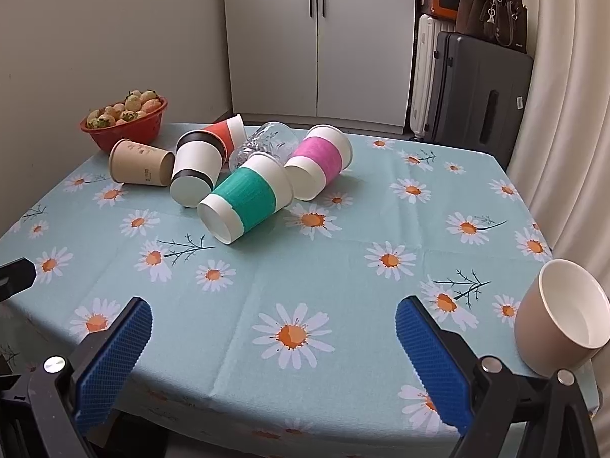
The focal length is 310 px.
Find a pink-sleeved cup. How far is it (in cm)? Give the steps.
Location: (324, 153)
Opposite edges: (300, 145), (332, 179)
Size in pixels = sqrt((332 - 300)^2 + (179 - 145)^2) = 47 px
Actual size ≈ 5.9 cm
Distance from the camera = focal length * actual size / size in pixels = 310 * 5.9 / 47 = 38.9 cm
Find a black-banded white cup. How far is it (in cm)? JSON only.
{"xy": [201, 153], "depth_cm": 38.8}
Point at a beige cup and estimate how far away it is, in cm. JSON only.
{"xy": [134, 162], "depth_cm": 41.0}
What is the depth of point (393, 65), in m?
1.378
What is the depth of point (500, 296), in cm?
24.7
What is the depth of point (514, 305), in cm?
23.5
